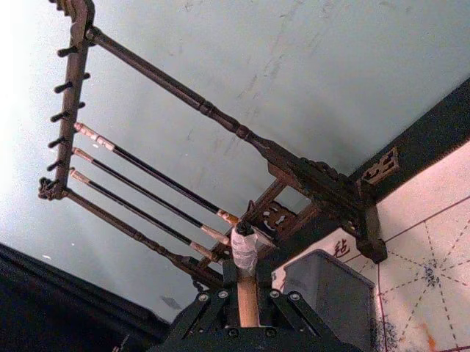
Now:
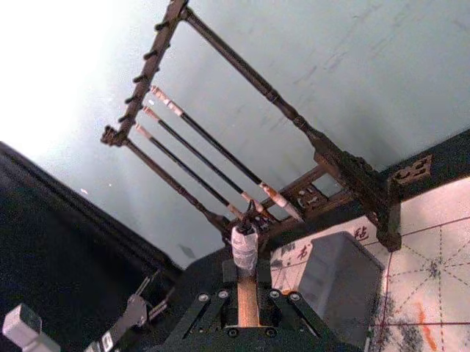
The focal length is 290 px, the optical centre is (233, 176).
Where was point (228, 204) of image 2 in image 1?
[190, 242]
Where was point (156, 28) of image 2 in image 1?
[61, 54]
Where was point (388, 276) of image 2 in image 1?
[381, 294]
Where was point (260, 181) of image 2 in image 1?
[217, 209]
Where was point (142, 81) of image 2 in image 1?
[64, 119]
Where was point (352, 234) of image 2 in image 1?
[331, 250]
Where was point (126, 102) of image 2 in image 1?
[51, 146]
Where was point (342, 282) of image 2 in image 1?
[326, 315]
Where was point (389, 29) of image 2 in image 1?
[320, 22]
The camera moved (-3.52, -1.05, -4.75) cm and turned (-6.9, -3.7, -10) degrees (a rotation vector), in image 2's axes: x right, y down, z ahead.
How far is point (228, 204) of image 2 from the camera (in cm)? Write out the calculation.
In image 1: (190, 242)
Lens distortion: small
Without the rotation = (190, 242) rotated by (6.9, 3.7, 10) degrees = (202, 199)
Parallax in x = 202 − 228 = -26 px
Pixels from centre = 202 − 233 = -31 px
Depth = (focal length × move right − pixels from centre × move ahead) / parallax = (290 × (-3.52) − (-31) × (-4.75)) / (-26) = (-1020.8 − 147.25) / (-26) = -1168.05 / (-26) = 44.9 cm
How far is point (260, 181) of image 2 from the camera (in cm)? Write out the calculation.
In image 1: (217, 209)
Lens distortion: small
Without the rotation = (217, 209) rotated by (6.9, 3.7, 10) degrees = (233, 172)
Parallax in x = 233 − 260 = -27 px
Pixels from centre = 233 − 233 = 0 px
Depth = (focal length × move right − pixels from centre × move ahead) / parallax = (290 × (-3.52) − 0 × (-4.75)) / (-27) = (-1020.8 − 0) / (-27) = -1020.8 / (-27) = 37.8 cm
